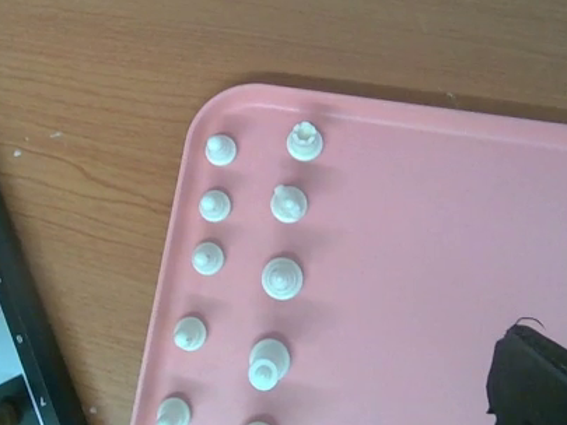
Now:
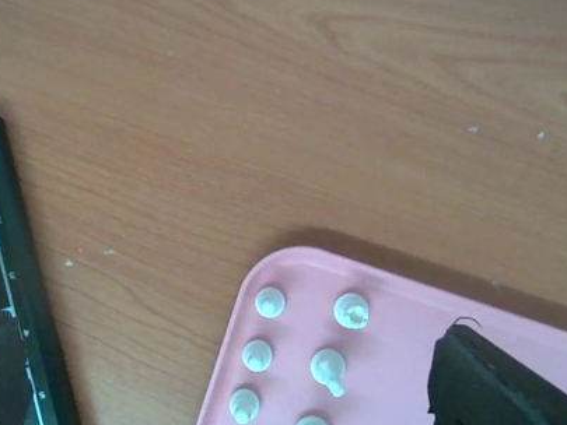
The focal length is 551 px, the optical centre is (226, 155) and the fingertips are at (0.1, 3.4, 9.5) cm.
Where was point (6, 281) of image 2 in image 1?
out of view
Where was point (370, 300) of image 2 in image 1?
[323, 130]
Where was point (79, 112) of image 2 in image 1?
[12, 8]
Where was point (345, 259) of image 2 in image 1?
[291, 89]
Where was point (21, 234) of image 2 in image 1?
out of view
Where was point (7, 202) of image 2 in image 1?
out of view
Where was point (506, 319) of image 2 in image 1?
[467, 123]
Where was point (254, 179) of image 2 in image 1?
[191, 38]
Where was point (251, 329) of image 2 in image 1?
[204, 180]
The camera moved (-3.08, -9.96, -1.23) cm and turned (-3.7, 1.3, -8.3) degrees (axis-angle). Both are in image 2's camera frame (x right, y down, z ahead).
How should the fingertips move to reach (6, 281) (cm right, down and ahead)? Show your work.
In image 1: out of view, so can't triangulate
Depth ≈ 29.8 cm
Right of the camera = (x - centre x) * depth / focal length = (6 - 226) * 29.8 / 551 = -11.9 cm
Down from the camera = (y - centre y) * depth / focal length = (281 - 155) * 29.8 / 551 = 6.8 cm
From the fingertips = (right, down, depth) - fingertips = (-11.9, 6.8, 29.8) - (0.1, 3.4, 9.5) = (-12.0, 3.4, 20.3) cm
Would closing now pinch that exact spot? no
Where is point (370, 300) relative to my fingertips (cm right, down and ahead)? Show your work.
In image 1: (323, 130)
Lens distortion: small
Corrected for the turn = (323, 130) rotated by (3.7, -1.3, 8.3) degrees = (316, 108)
Shift in y = 108 - 300 = -192 px
Pixels from centre = 108 - 155 = -47 px
Depth = (focal length * move down - pixels from centre * move ahead) / shift = (551 * (-9.96) - (-47) * (-1.23)) / (-192) = (-5487.96 - 57.81) / (-192) = -5545.77 / (-192) = 28.9 cm
Right of the camera = (x - centre x) * depth / focal length = (370 - 226) * 28.9 / 551 = 7.6 cm
Down from the camera = (y - centre y) * depth / focal length = (300 - 155) * 28.9 / 551 = 7.6 cm
From the fingertips = (right, down, depth) - fingertips = (7.6, 7.6, 28.9) - (0.1, 3.4, 9.5) = (7.5, 4.2, 19.4) cm
Would closing now pinch that exact spot? no
